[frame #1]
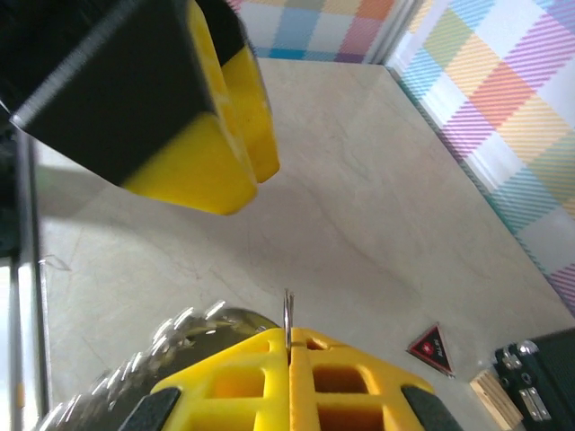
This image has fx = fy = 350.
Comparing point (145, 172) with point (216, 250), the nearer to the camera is point (145, 172).
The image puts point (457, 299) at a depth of 0.506m.
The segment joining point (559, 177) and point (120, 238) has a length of 0.671m.
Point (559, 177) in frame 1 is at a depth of 0.577m.
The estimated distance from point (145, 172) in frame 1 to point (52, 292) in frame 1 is 0.330m.
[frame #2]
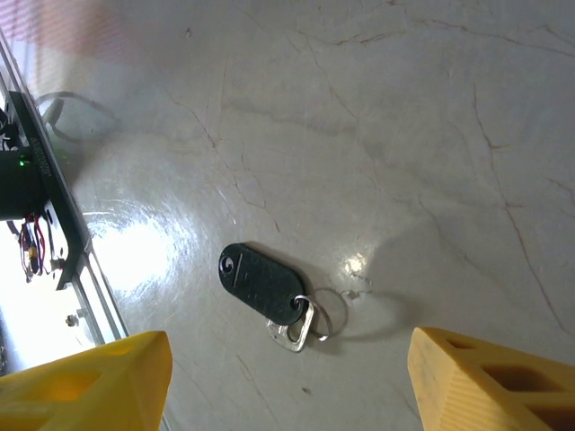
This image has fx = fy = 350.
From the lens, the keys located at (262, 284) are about 0.139m away.
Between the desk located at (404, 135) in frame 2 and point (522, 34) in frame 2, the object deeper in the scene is the desk located at (404, 135) in frame 2.
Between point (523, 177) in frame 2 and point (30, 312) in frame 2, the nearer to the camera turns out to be point (523, 177) in frame 2.
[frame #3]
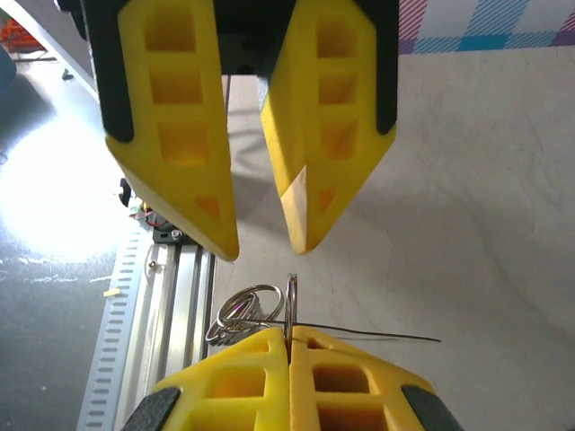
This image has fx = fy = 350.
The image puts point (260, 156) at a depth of 0.541m.
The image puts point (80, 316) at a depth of 0.441m.
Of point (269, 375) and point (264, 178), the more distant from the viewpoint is point (264, 178).
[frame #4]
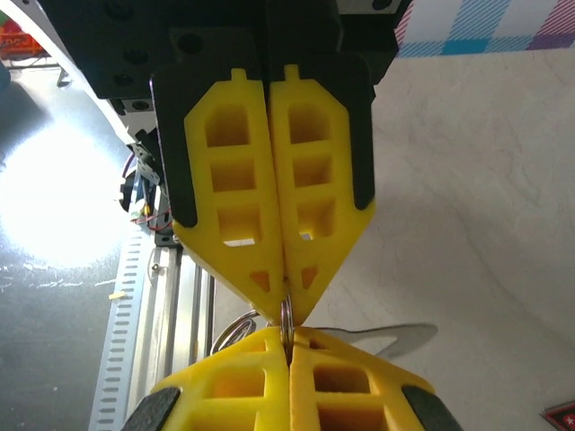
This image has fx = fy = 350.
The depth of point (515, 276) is 0.461m.
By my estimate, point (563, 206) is 0.505m from the camera.
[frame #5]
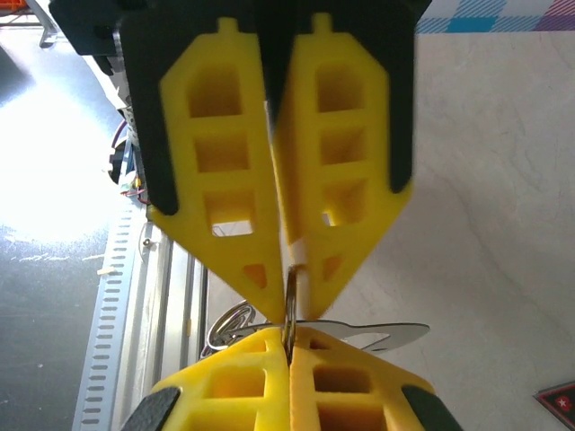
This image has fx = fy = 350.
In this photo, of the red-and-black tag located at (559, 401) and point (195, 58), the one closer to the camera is point (195, 58).
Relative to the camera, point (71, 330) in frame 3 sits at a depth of 0.433m.
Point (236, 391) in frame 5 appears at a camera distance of 0.073m.
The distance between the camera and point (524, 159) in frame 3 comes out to 0.513m.
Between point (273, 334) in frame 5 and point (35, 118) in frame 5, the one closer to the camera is point (273, 334) in frame 5.
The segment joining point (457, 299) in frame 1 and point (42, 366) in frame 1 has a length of 0.506m.
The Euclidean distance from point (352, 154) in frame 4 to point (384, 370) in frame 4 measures 0.051m.
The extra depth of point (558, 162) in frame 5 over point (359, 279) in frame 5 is 0.073m.
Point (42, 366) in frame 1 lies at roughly 0.315m from the camera.
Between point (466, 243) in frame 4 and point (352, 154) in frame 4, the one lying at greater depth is point (466, 243) in frame 4.
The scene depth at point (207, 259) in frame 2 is 0.168m.
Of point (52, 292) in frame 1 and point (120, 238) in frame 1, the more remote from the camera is point (120, 238) in frame 1.
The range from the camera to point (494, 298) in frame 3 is 0.423m.
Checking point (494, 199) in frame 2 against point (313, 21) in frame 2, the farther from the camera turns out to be point (313, 21) in frame 2.
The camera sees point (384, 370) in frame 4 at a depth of 0.068m.
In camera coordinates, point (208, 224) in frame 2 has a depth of 0.165m.
